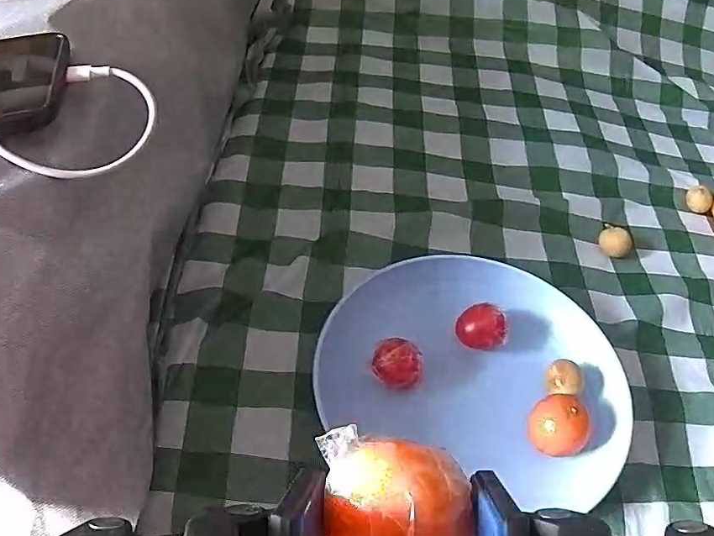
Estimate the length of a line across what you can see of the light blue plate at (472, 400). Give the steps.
True size ≈ 19.7 cm
Edge pixels: (332, 311), (630, 435)
Size in the image = sqrt((630 - 332)^2 + (435 - 311)^2) = 323 px
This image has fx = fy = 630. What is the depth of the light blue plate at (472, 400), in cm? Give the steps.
Depth = focal length * true size / size in the image = 630 * 19.7 / 323 = 38.4 cm
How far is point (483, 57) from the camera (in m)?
0.62
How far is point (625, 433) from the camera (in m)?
0.36
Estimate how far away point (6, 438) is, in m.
0.21
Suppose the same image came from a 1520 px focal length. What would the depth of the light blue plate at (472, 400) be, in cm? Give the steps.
Depth = focal length * true size / size in the image = 1520 * 19.7 / 323 = 92.7 cm
